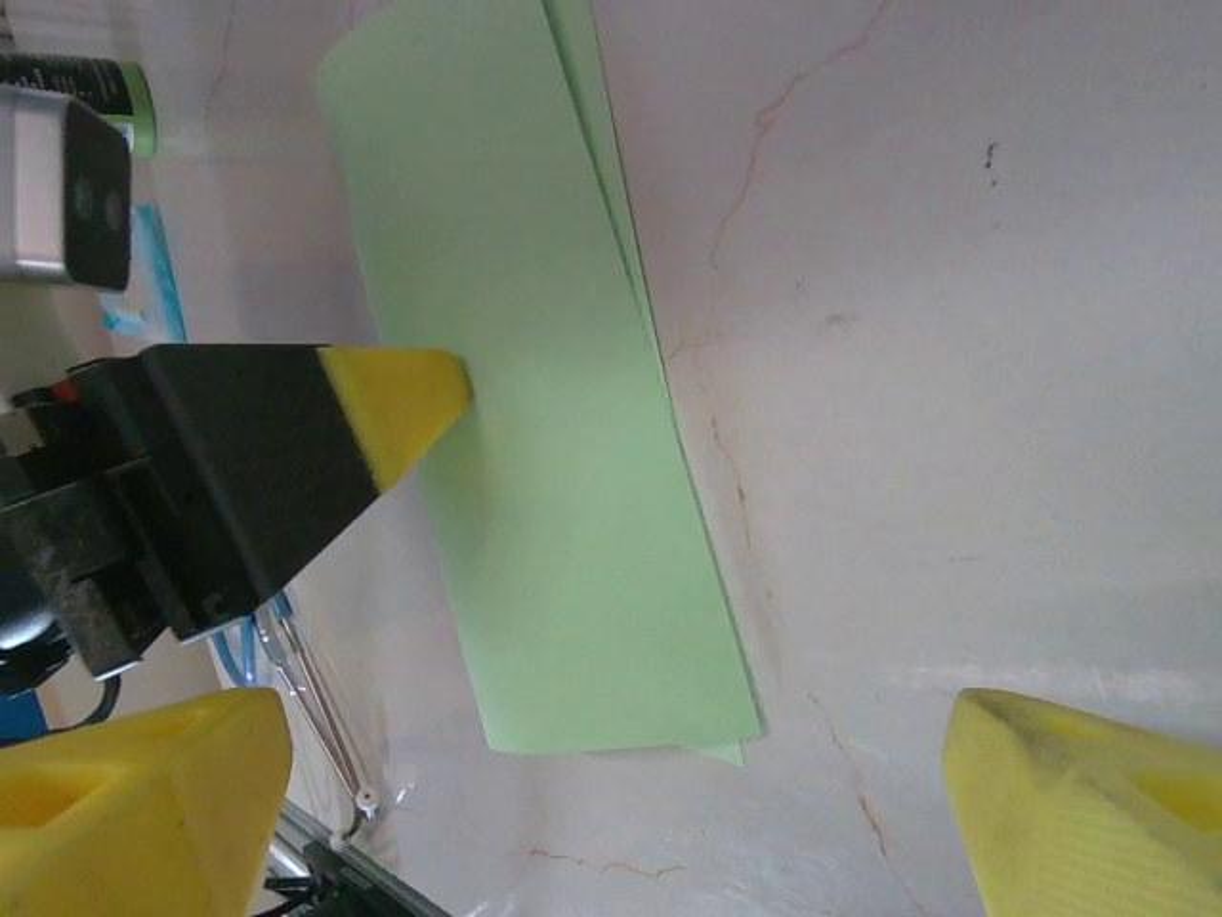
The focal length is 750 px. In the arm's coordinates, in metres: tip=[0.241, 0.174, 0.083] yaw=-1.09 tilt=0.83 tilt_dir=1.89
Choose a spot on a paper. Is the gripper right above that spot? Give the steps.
Paper: at (600, 644)
Where the gripper would land: (899, 550)
Error right in the picture ≈ -0.084 m
Error up in the picture ≈ -0.062 m
Picture right, in the arm's axes = (cos(yaw), sin(yaw)) = (cos(-1.09), sin(-1.09)) = (0.462, -0.887)
Picture up, in the arm's axes = (-sin(yaw), cos(yaw)) = (0.887, 0.462)
Move = error right · picture right + error up · picture up = -0.084 · (0.462, -0.887) + (-0.062) · (0.887, 0.462) = (-0.094, 0.046) m
Target = tip + move = (0.241, 0.174) + (-0.094, 0.046) = (0.147, 0.220) m
Distance to move = √((-0.094)² + 0.046²) = 0.105 m
Lined up (within 0.02 m)? 0.105 ≥ 0.02, so no
